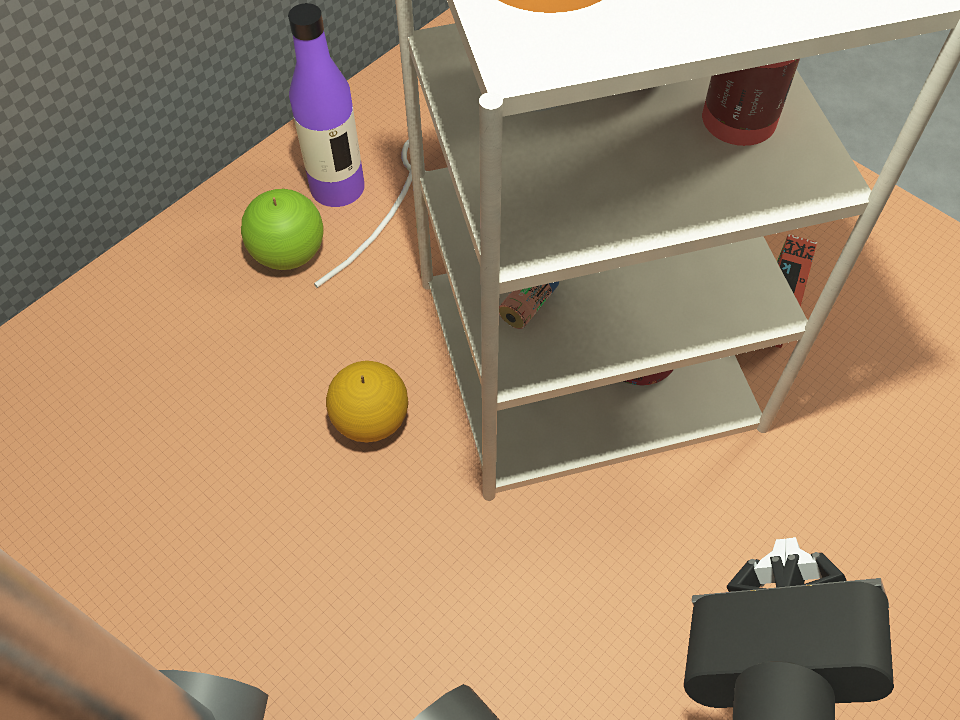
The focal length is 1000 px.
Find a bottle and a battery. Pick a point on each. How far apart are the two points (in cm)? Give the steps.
Bottle: pixel (323, 114), depth ≈ 96.8 cm
Battery: pixel (525, 304), depth ≈ 78.1 cm
Offset in the image plane ≈ 27.0 cm
Depth offset = 96.8 - 78.1 = 18.7 cm
Distance = √(offset in the image plane² + depth offset²) = √(27.0² + 18.7²) = 32.8 cm
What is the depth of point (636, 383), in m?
0.94
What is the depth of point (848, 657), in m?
0.55
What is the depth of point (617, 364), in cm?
78.1
